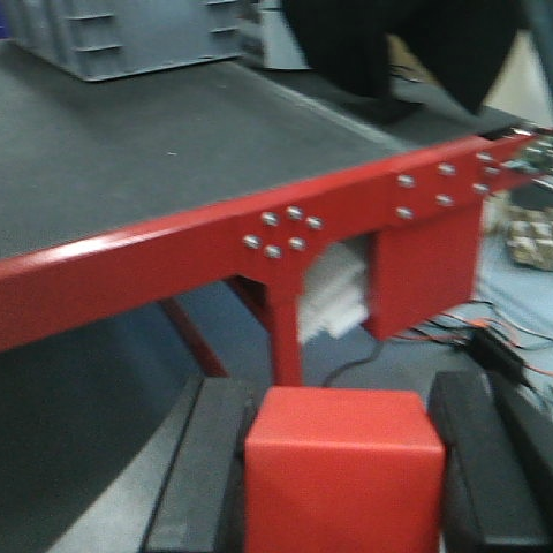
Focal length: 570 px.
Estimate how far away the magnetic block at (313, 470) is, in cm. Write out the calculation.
Actual size ≈ 3.2 cm
Edges: (244, 470), (442, 470)
Size in pixels = 442 − 244 = 198 px
Depth = focal length × actual size / size in pixels = 570 × 3.2 / 198 = 9.2 cm
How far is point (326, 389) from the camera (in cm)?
11.4
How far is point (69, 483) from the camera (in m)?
1.722
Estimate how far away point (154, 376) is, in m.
2.195
